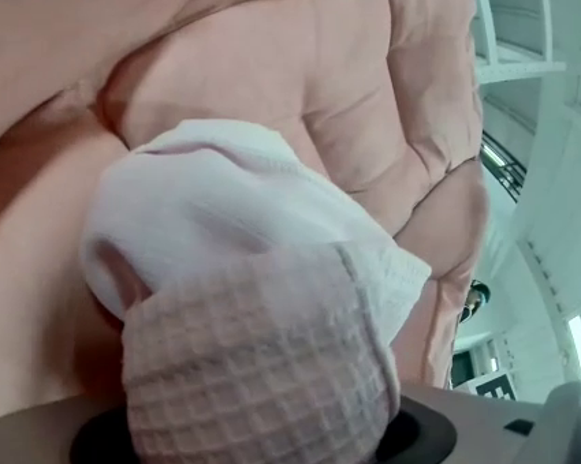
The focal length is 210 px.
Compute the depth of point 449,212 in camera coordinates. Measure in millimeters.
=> About 332 mm.
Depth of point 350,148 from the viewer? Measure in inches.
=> About 9.1 in.
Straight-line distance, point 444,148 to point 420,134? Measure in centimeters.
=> About 5.7 cm.
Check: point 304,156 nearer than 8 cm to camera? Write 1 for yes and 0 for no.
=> 0
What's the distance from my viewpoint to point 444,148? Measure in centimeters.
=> About 28.7 cm.
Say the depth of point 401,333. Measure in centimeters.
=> About 24.6 cm.
